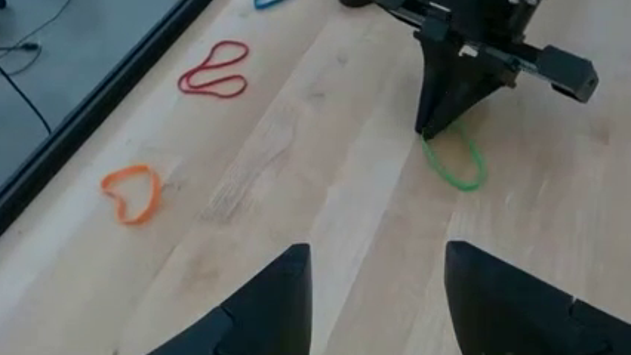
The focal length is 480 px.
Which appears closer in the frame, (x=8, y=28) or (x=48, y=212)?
(x=48, y=212)

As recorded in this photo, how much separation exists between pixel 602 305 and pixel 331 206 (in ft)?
0.62

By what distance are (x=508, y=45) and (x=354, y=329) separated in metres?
0.22

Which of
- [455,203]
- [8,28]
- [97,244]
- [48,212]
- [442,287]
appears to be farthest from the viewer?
[8,28]

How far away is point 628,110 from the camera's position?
1.201ft

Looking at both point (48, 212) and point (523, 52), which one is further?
point (48, 212)

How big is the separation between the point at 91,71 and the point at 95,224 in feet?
6.21

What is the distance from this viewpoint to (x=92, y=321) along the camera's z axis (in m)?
0.34

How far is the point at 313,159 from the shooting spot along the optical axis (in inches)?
15.67

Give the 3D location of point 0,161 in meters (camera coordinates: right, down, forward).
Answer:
(-1.184, -0.059, 1.832)

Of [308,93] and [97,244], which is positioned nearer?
[97,244]

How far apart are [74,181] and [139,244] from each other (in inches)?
4.26

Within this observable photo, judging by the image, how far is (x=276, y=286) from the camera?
0.08 m

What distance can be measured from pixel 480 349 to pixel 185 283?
0.965 ft

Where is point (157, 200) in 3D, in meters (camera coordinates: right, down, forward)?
(-0.130, 0.019, 0.402)

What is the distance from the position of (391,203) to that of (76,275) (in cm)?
24.6

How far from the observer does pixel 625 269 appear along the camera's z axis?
294 millimetres

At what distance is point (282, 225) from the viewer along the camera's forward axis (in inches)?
14.31

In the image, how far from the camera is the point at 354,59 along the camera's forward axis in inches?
18.27

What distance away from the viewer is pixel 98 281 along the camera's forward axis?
0.36m

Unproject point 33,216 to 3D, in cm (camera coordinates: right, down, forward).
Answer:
(-24.2, 3.4, 41.7)

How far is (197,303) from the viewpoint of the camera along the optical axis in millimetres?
338

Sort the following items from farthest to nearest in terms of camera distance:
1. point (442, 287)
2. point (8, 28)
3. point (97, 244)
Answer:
point (8, 28), point (97, 244), point (442, 287)
